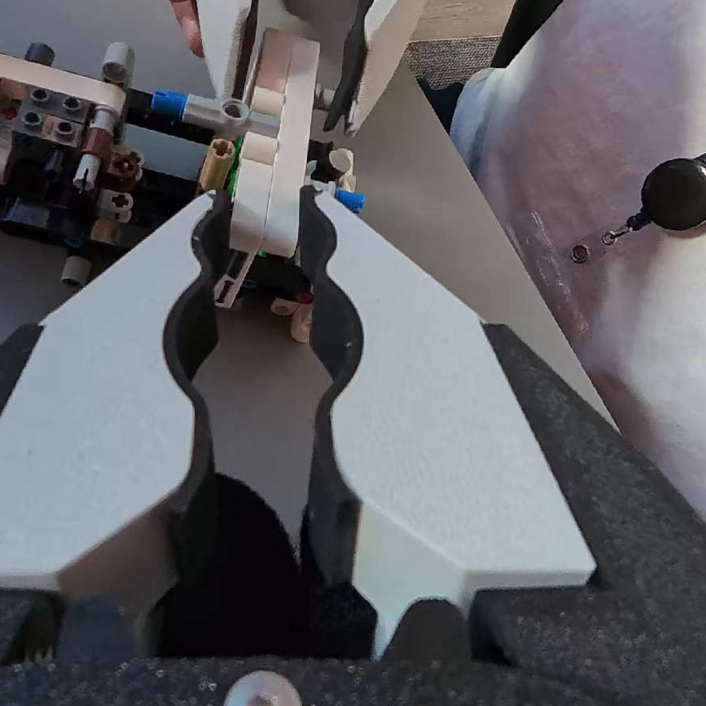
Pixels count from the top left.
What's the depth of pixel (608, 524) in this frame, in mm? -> ~76 mm
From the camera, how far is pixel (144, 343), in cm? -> ~9.0 cm
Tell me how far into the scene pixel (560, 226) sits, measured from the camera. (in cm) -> ~34.8 cm
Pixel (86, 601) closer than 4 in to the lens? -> yes
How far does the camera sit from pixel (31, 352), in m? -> ~0.086 m
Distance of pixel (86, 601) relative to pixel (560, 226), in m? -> ~0.329 m
